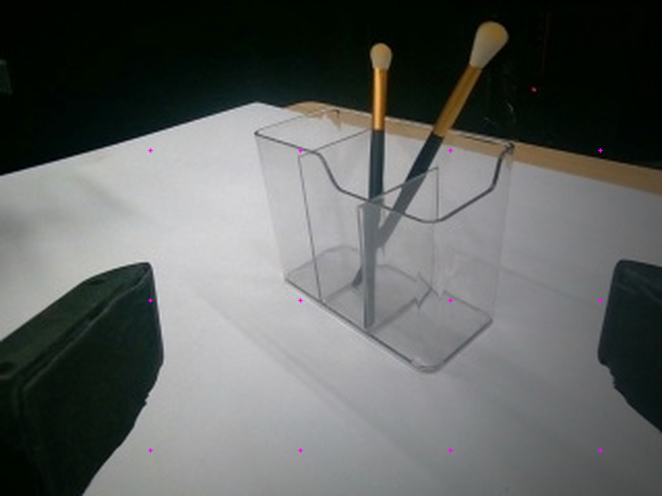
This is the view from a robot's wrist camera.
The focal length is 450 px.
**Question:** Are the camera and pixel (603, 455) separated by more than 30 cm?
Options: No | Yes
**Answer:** No

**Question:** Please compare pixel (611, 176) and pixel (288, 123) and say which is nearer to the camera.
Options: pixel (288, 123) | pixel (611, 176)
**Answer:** pixel (288, 123)

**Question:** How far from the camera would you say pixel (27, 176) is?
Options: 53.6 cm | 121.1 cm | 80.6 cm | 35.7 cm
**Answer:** 53.6 cm

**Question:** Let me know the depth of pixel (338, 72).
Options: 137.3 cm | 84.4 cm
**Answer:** 137.3 cm

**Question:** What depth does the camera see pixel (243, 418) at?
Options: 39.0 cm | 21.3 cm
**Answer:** 21.3 cm

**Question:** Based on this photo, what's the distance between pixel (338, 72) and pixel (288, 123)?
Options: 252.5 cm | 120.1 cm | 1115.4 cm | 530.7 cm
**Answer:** 120.1 cm

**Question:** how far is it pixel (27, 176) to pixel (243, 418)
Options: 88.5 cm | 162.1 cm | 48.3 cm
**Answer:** 48.3 cm

